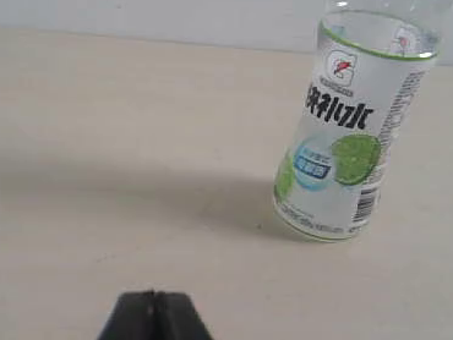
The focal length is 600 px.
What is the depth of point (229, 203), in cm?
43.2
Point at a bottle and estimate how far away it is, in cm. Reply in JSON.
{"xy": [353, 130], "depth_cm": 34.9}
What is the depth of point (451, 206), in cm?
45.8
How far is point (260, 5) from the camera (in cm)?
63.1
